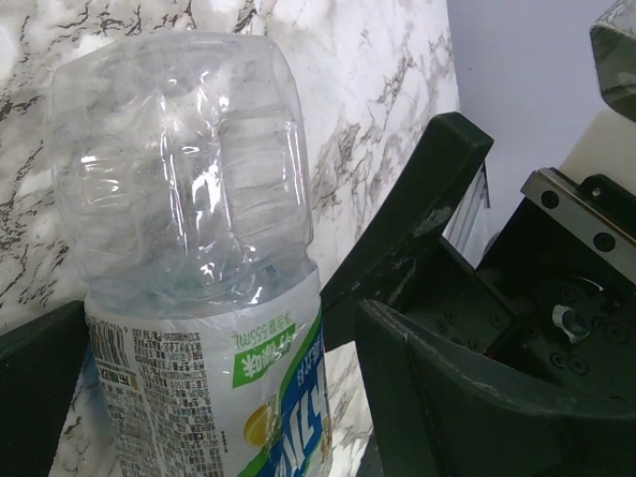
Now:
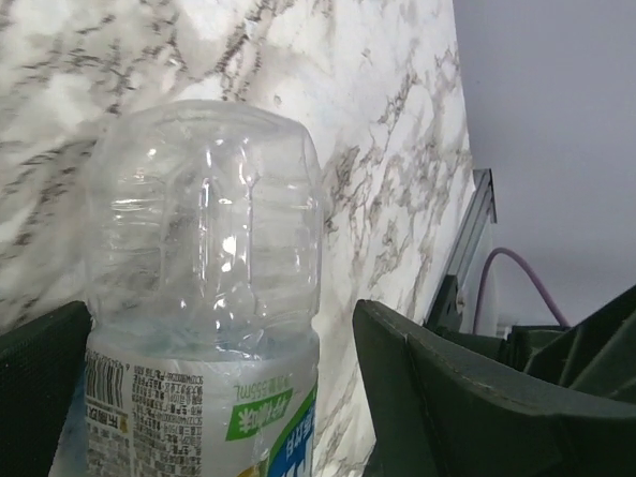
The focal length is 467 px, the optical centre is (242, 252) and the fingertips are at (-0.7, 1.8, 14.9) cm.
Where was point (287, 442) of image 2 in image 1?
[297, 372]
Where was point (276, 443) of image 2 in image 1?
[285, 377]
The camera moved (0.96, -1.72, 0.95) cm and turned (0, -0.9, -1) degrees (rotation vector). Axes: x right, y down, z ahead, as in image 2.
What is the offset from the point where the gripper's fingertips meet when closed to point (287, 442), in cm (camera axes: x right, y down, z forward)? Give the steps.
Match in image 1: (297, 372)
Lens distortion: small
With the camera's turn undone = (297, 372) rotated by (0, 0.9, 1) degrees = (302, 373)
Shift in y = 373 - 442 = -69 px
Pixels from centre = 373 - 252 = 121 px
Depth = (focal length · move down - pixels from centre · move ahead) / shift = (467 · (-1.72) - 121 · 0.95) / (-69) = (-803.24 - 114.95) / (-69) = -918.19 / (-69) = 13.3 cm
Right of the camera = (x - centre x) · depth / focal length = (287 - 242) · 13.3 / 467 = 1.3 cm
Down from the camera = (y - centre y) · depth / focal length = (442 - 252) · 13.3 / 467 = 5.4 cm
From the fingertips = (right, down, depth) - fingertips = (1.3, 5.4, 13.3) - (-0.7, 1.8, 14.9) = (2.0, 3.6, -1.6) cm
If I closed now, would that point be between the fingertips? maybe
